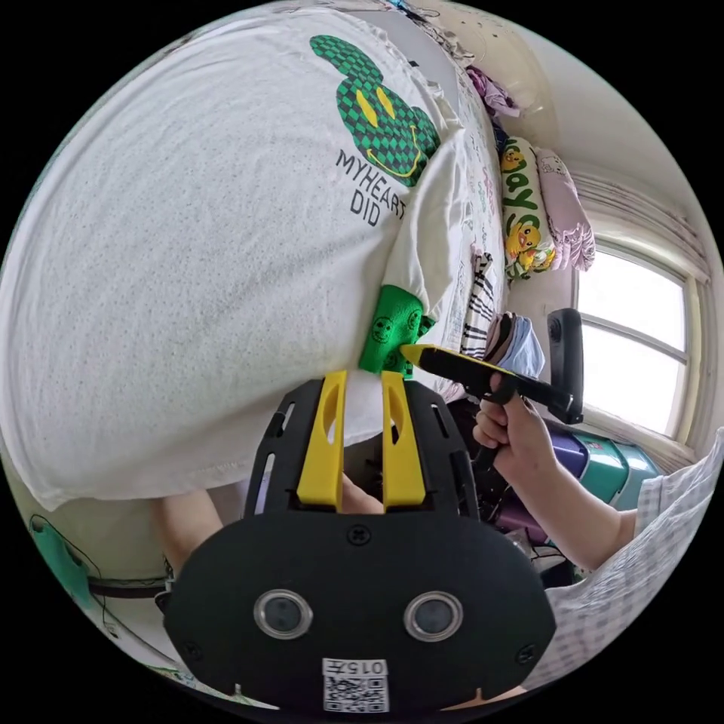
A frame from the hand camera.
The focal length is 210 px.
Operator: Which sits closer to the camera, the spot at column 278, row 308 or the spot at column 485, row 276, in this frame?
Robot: spot at column 278, row 308
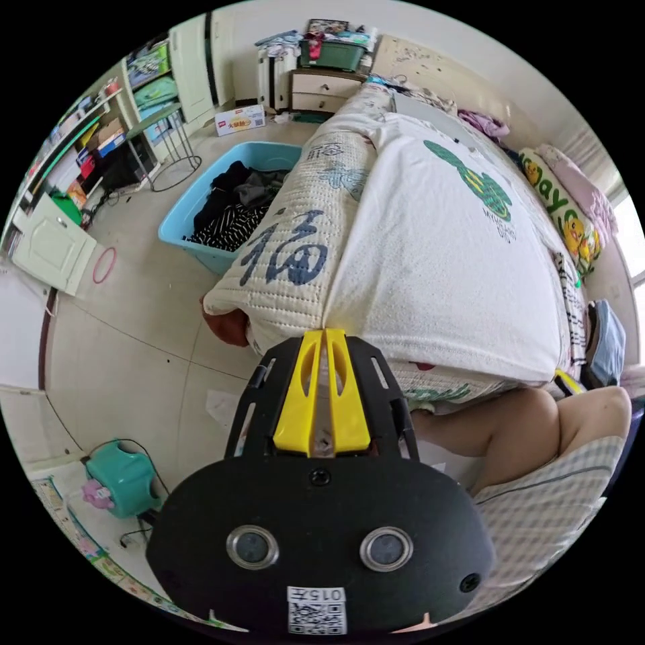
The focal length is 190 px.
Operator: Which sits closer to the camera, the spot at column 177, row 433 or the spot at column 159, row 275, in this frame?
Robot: spot at column 177, row 433
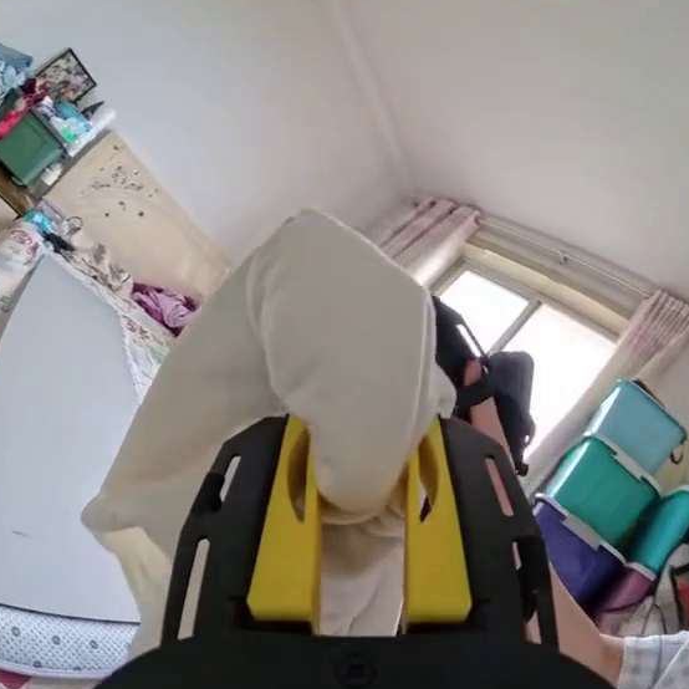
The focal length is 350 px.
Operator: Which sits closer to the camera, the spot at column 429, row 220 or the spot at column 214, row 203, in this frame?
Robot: spot at column 214, row 203
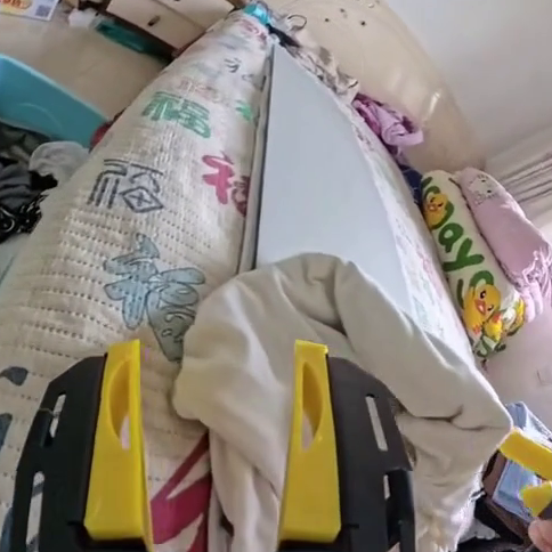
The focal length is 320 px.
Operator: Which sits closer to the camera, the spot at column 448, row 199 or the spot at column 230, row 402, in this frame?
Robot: spot at column 230, row 402
